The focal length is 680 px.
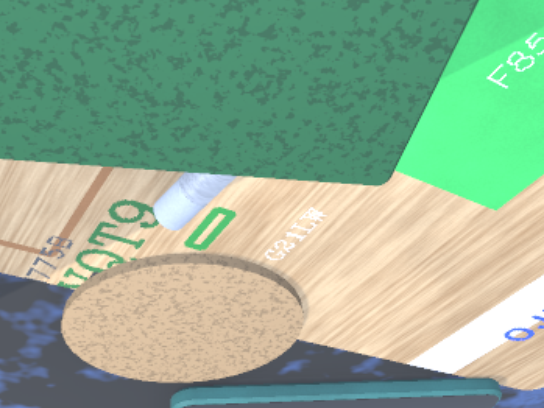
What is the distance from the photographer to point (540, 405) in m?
0.35

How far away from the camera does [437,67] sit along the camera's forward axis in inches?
4.49

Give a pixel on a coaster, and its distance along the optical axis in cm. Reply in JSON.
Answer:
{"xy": [183, 318], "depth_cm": 24.3}

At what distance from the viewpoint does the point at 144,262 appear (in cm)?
21.8

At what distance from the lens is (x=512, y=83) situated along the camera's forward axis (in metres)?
0.17

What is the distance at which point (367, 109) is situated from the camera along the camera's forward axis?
120 millimetres

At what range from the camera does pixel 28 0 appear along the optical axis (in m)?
0.10

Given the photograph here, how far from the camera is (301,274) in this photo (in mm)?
235

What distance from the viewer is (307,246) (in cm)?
22.2
